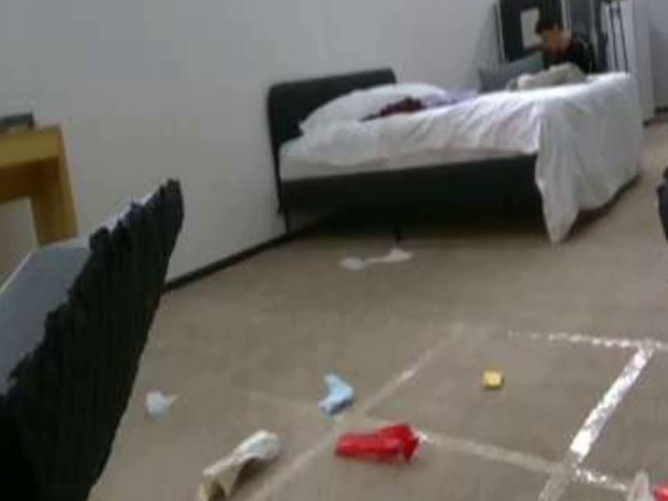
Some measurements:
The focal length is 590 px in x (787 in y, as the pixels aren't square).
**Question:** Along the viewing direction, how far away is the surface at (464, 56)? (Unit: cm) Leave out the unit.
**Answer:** 580.3

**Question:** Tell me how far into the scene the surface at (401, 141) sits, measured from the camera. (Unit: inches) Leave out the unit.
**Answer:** 129.5

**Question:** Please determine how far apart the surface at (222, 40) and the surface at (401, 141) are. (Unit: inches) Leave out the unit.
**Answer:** 51.5

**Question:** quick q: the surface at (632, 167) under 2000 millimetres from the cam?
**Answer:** no

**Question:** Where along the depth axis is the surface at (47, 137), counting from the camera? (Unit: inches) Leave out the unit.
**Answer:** 103.2

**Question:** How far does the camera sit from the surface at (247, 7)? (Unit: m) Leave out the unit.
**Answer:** 3.904

